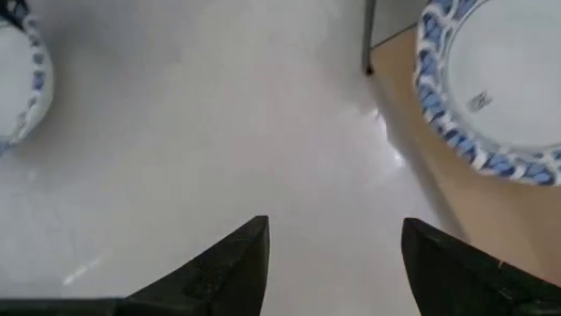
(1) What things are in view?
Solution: Two blue-rimmed white dishes, a tan board, a thin metal leg, black gripper fingers
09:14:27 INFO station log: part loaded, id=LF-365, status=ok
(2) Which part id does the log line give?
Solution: LF-365
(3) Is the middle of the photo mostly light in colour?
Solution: Yes, the middle of the photo is mostly light in colour.
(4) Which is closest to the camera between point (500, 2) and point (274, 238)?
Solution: Of point (500, 2) and point (274, 238), the lower depth value goes to point (500, 2).
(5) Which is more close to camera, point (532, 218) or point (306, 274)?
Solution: From the camera's viewpoint, the closer of point (532, 218) and point (306, 274) is point (532, 218).
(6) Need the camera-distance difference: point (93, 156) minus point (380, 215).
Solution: The depth gap between point (380, 215) and the farther point (93, 156) is 7.1 cm.
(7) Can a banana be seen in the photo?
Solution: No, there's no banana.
